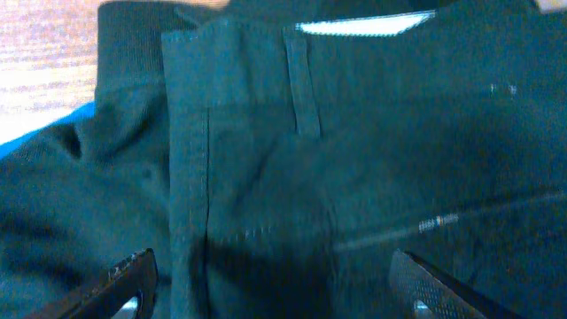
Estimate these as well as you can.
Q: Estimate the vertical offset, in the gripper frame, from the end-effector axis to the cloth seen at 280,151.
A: up 2.0 cm
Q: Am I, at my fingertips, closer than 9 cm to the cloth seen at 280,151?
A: yes
